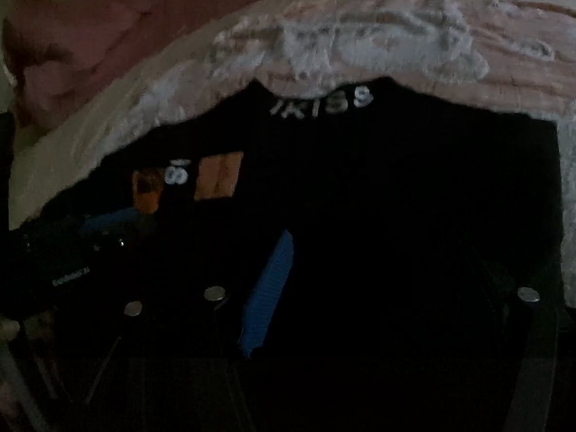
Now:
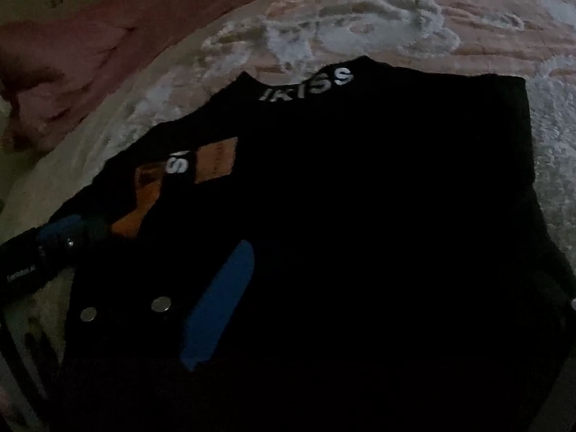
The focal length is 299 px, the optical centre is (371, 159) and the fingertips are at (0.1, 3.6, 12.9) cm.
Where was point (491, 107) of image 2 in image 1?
[520, 151]
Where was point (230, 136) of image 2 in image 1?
[235, 150]
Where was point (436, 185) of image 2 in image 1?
[458, 237]
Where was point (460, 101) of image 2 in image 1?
[488, 141]
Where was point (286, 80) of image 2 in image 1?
[299, 92]
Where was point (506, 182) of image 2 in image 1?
[531, 240]
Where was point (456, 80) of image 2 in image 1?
[485, 115]
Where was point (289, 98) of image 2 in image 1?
[302, 115]
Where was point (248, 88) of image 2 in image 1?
[258, 99]
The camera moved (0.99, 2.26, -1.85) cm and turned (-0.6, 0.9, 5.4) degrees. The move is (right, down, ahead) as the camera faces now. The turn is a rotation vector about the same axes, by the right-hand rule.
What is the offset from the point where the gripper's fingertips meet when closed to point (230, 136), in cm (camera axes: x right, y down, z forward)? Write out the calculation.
Match in image 1: (235, 150)
Lens distortion: too large to triangulate
Estimated depth ≈ 24.8 cm
Right of the camera ≈ -12.8 cm
Down from the camera ≈ -2.1 cm
From the fingertips = (right, down, depth) - fingertips = (-12.8, -2.1, 24.8) - (0.1, 3.6, 12.9) = (-12.9, -5.7, 11.9) cm
Is that point where the fingertips would close? no
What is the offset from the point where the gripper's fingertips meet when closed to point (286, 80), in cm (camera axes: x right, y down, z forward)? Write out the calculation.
Match in image 1: (299, 92)
Lens distortion: too large to triangulate
Estimated depth ≈ 31.4 cm
Right of the camera ≈ -9.5 cm
Down from the camera ≈ -8.7 cm
From the fingertips = (right, down, depth) - fingertips = (-9.5, -8.7, 31.4) - (0.1, 3.6, 12.9) = (-9.6, -12.3, 18.5) cm
Is that point where the fingertips would close? no
